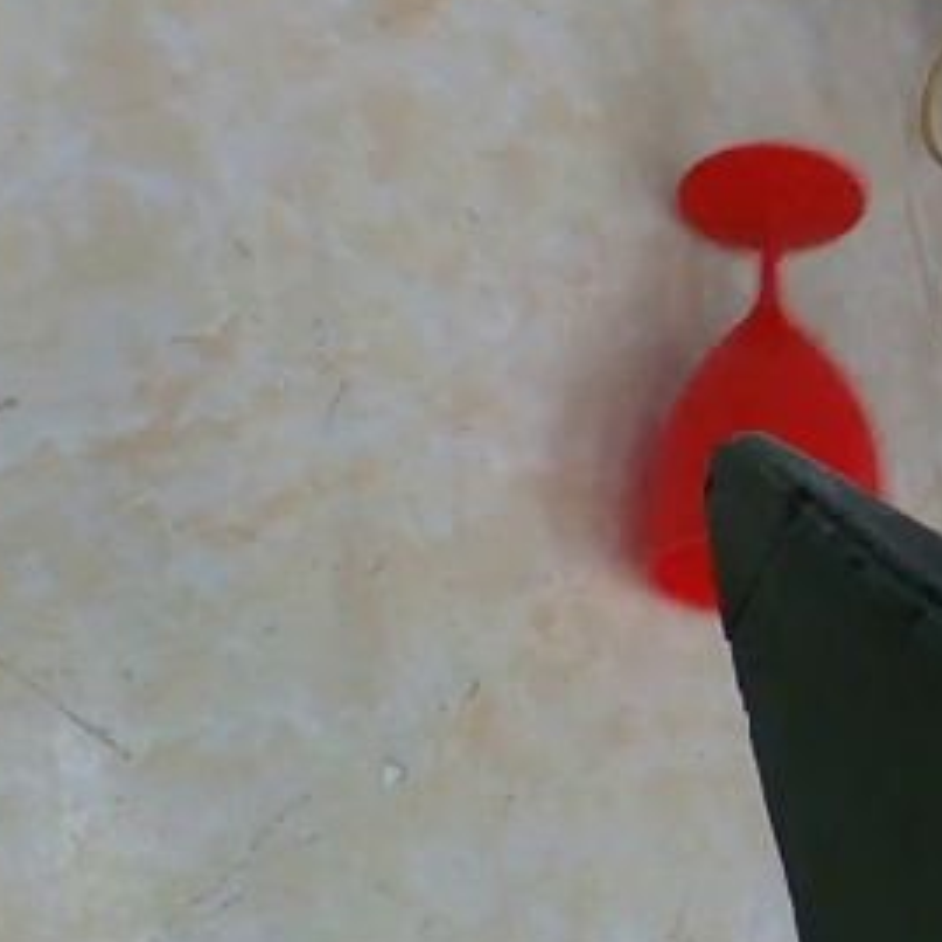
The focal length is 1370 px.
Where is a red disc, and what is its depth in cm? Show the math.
Pixel: (768, 194)
Edges: (677, 196), (863, 196)
Apparent size = 863 - 677 = 186 px
Actual size ≈ 7.5 cm
Distance = focal length · actual size / apparent size = 1370 · 7.5 / 186 = 55.2 cm
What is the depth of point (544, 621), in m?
0.483
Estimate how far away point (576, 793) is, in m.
0.467
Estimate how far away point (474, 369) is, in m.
0.500
